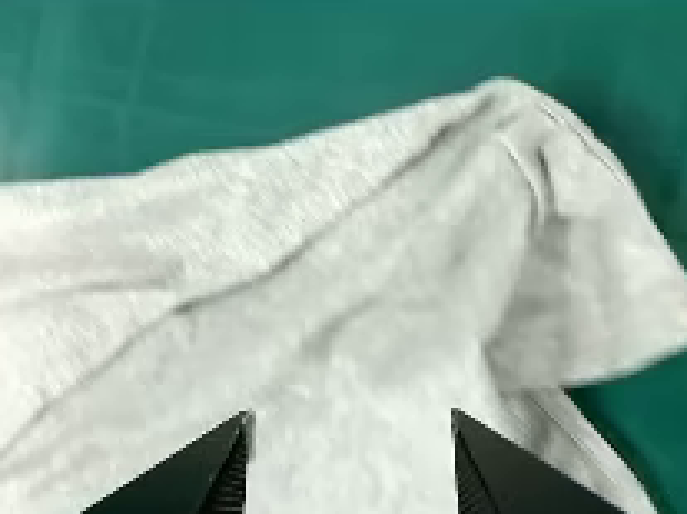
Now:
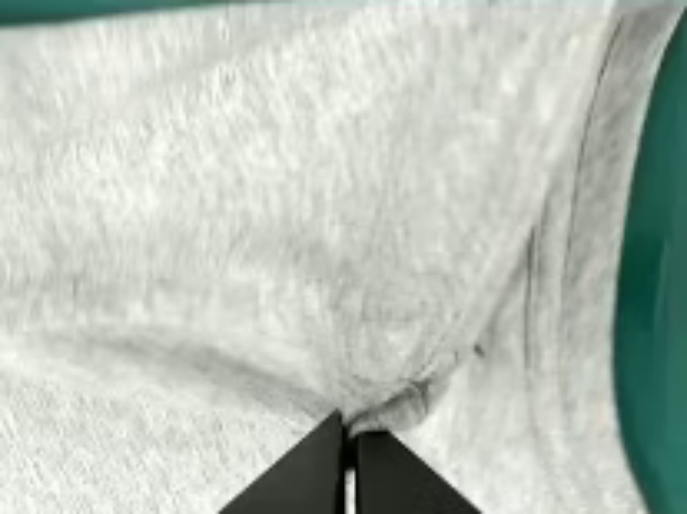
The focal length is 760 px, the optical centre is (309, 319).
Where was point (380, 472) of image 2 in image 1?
on the gripper
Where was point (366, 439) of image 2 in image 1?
on the gripper
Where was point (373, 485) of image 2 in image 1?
on the gripper
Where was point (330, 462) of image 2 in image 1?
on the gripper
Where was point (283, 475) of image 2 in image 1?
on the gripper
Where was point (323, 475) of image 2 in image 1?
on the gripper
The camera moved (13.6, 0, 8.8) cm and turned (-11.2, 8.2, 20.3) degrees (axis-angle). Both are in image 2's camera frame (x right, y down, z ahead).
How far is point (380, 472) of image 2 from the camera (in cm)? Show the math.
In image 1: it moves with the camera, so can't triangulate
Depth ~ 13.7 cm
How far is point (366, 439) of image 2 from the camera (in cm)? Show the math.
In image 1: it moves with the camera, so can't triangulate
Depth ~ 15.1 cm
